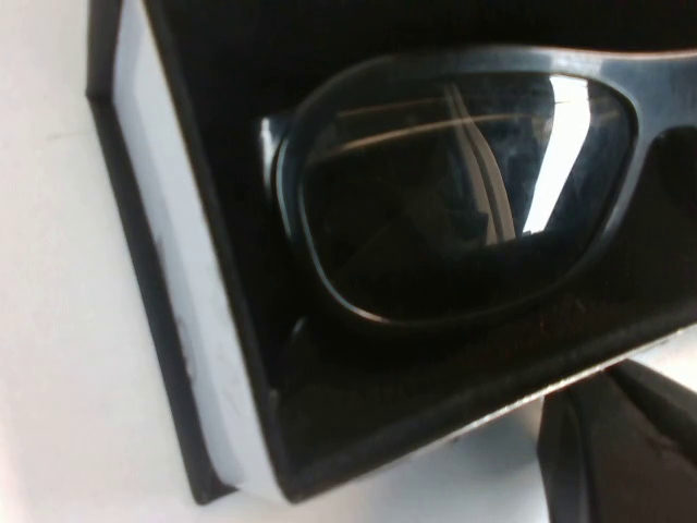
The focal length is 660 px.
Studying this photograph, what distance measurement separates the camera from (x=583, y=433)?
9.0cm

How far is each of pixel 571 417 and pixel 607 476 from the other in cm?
2.4

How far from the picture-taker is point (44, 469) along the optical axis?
0.119m

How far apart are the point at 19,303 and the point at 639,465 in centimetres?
11.0

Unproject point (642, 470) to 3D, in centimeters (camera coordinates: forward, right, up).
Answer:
(7.4, 3.3, -2.2)

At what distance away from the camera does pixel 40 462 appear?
0.390 feet

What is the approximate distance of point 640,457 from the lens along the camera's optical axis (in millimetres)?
77

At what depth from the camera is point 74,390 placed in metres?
0.124

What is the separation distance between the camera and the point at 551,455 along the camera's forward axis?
0.110 meters

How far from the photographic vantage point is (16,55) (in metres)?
0.135

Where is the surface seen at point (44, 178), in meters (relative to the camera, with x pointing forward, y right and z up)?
(0.135, -0.061, 0.019)

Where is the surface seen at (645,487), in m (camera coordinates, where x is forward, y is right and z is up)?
(0.070, 0.032, -0.023)

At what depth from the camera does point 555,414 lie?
10.8cm

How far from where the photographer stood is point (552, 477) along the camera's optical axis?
10.9 cm

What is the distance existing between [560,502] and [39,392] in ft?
0.304
